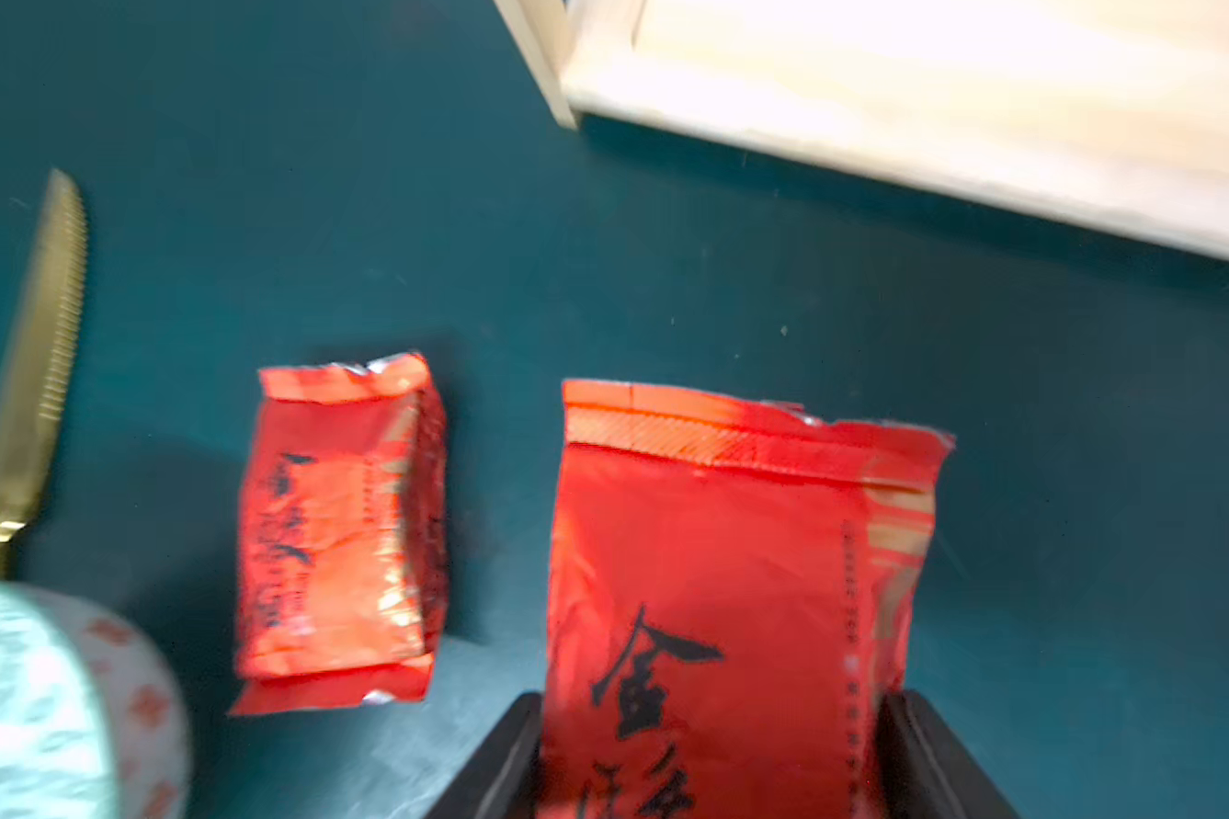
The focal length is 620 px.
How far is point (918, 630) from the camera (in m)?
0.20
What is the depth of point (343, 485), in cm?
18.7
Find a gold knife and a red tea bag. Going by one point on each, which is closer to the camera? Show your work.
Gold knife: at (45, 324), depth ≈ 22.8 cm
Red tea bag: at (744, 520), depth ≈ 8.5 cm
Compare the depths: 8.5 < 22.8
Answer: red tea bag
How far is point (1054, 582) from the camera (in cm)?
19.9
